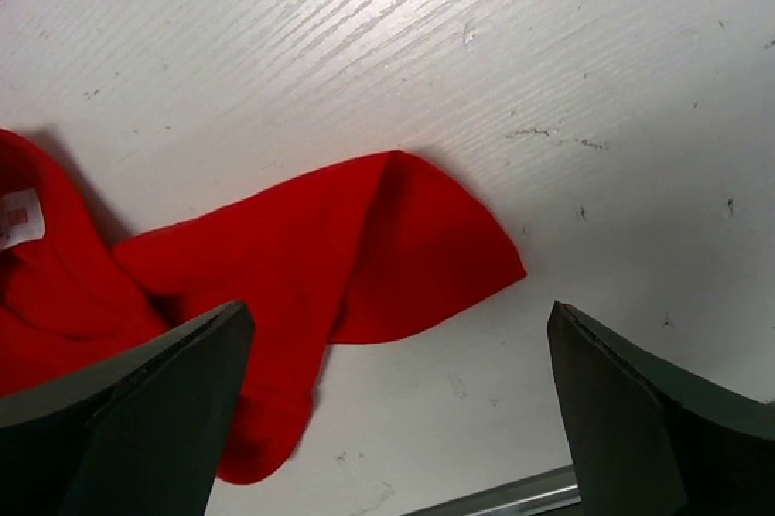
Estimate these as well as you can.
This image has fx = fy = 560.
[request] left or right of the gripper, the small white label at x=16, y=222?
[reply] Left, judging by the image.
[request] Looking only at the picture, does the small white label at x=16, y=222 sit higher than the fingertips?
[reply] Yes.
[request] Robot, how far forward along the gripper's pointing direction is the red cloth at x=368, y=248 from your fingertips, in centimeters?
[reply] Roughly 6.0 cm.
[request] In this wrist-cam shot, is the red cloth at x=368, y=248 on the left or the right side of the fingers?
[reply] Left!
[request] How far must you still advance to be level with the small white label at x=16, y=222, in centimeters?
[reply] 9.1 cm from the fingertips.
